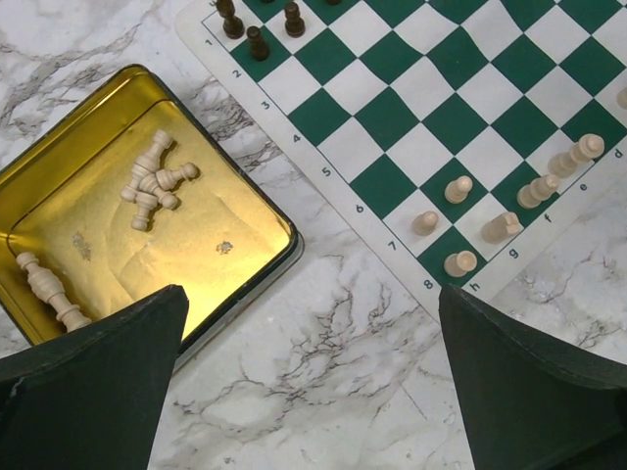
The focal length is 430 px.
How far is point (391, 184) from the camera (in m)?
0.317
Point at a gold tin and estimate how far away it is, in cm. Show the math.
Position in the image: (217, 247)
Edges: (21, 329), (221, 149)
Size in pixels = √((221 − 21)² + (329 − 149)²) = 269 px
Real size ≈ 17.8 cm
Distance = focal length × real size ÷ size in pixels = 430 × 17.8 ÷ 269 = 28.5 cm
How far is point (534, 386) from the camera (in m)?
0.081
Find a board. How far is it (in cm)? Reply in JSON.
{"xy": [421, 92], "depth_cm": 32.7}
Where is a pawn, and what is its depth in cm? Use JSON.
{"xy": [540, 190], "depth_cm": 28.1}
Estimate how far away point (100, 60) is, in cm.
34.7
